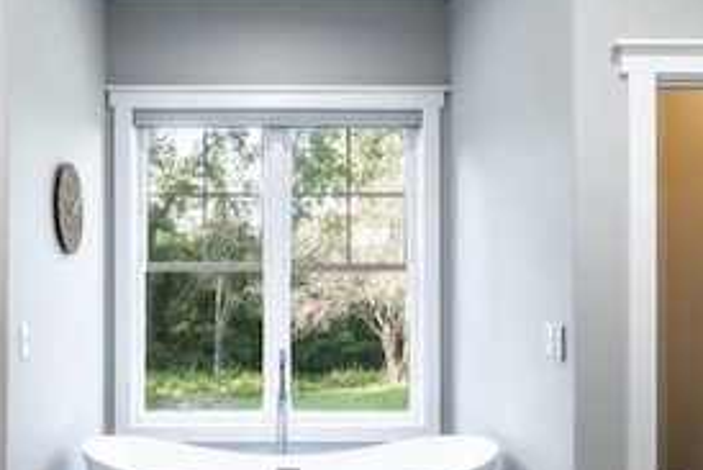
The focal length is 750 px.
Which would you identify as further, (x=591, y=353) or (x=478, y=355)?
(x=478, y=355)

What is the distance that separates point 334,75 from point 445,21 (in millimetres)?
660

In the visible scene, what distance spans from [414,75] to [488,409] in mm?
1841

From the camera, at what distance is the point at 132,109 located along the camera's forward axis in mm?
4029

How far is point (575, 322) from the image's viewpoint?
8.32 ft

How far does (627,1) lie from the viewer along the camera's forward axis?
267cm

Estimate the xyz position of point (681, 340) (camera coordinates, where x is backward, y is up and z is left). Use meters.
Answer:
(-4.13, -0.57, -1.72)

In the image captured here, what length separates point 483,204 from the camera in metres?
3.59

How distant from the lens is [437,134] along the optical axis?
4198 mm

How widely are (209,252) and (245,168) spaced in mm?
512

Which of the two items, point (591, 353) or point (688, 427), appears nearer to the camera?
point (591, 353)

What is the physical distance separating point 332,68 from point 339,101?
0.59 ft

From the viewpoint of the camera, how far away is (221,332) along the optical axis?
13.6ft

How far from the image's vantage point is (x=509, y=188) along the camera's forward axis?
3230mm

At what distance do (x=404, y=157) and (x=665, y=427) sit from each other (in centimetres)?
204

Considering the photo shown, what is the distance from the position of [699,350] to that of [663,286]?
1.36 ft

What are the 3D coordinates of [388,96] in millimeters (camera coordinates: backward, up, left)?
(-4170, 724, -180)

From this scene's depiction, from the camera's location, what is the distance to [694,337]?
13.3 feet

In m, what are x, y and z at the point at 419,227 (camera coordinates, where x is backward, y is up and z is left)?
(-4.22, 0.03, -0.36)

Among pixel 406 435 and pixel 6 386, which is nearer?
pixel 6 386

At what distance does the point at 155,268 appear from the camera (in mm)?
4096
